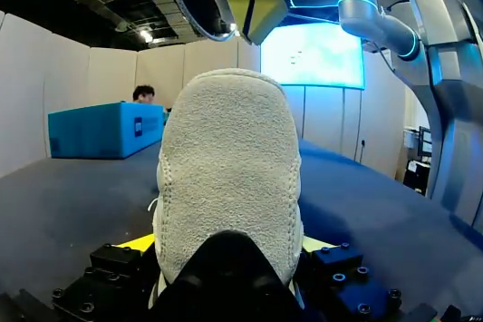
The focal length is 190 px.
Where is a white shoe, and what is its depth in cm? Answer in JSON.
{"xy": [227, 170], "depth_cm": 9.0}
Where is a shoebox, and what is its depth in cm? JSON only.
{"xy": [111, 131], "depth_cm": 40.7}
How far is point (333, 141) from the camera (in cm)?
205.3
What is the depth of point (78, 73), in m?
1.66
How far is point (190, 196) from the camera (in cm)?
8.8
